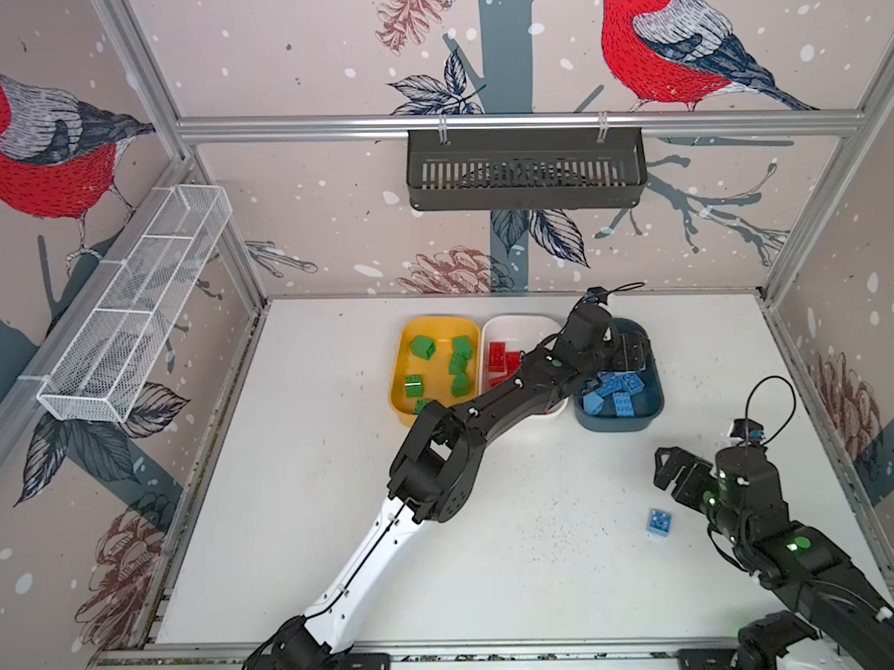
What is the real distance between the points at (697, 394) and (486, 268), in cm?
52.5
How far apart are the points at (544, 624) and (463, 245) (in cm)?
75.2
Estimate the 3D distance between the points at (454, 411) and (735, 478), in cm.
34.2
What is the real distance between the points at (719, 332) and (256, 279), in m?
1.04
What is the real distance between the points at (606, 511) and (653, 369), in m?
0.29
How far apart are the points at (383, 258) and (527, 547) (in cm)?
68.6
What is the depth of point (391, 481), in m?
0.68
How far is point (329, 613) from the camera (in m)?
0.65
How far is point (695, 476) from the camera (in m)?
0.74
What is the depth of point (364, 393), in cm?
107.6
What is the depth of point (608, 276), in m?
1.25
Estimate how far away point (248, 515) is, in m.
0.91
